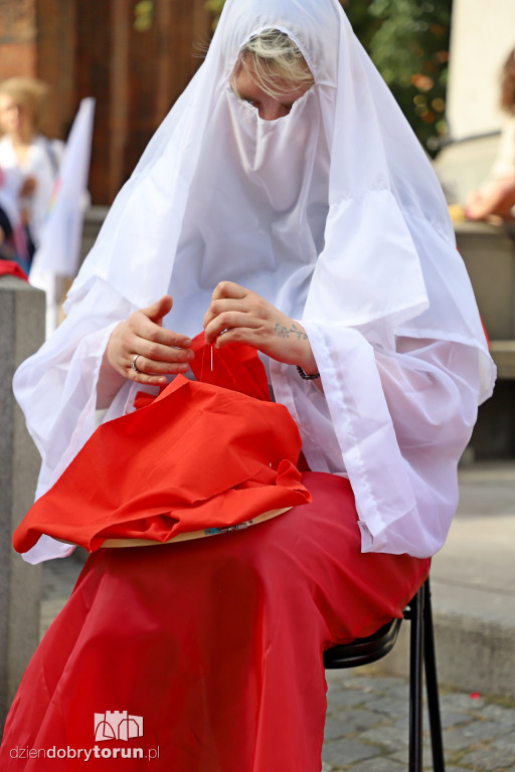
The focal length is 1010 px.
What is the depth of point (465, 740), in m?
3.00
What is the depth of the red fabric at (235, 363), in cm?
217.0
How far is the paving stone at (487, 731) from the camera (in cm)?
306.2
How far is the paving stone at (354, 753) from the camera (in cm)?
295.7
